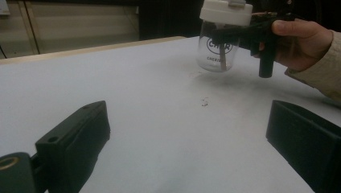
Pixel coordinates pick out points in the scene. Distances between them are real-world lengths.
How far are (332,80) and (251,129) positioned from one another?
17.5 centimetres

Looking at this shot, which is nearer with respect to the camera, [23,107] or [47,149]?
[47,149]

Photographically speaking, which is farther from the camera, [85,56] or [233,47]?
[85,56]

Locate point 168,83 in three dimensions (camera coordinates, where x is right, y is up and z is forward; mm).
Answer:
(-4, 23, 322)

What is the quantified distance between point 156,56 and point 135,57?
2.18 inches

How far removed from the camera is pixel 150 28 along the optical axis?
1610 mm

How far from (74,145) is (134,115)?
17.1cm

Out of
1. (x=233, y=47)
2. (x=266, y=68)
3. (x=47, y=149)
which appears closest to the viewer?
(x=47, y=149)

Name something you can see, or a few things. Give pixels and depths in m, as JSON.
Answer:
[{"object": "white lid", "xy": [226, 10], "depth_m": 0.259}]

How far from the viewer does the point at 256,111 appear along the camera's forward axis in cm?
27.2

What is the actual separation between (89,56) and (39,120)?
229 millimetres

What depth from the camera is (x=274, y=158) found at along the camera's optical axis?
0.629 ft

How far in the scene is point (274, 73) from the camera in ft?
1.40

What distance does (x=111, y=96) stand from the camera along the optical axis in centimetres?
26.5

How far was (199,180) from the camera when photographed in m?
0.16

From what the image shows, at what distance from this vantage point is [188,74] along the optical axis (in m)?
0.37

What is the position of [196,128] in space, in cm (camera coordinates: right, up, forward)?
(3.3, -4.0, 22.2)

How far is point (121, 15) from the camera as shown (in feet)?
5.40
